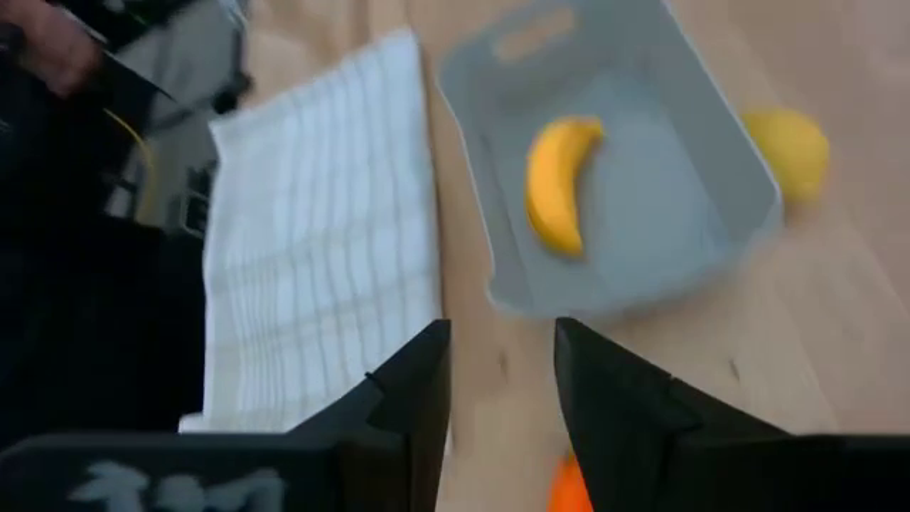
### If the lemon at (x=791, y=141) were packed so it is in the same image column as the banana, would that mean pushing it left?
yes

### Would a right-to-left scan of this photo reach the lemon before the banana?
yes

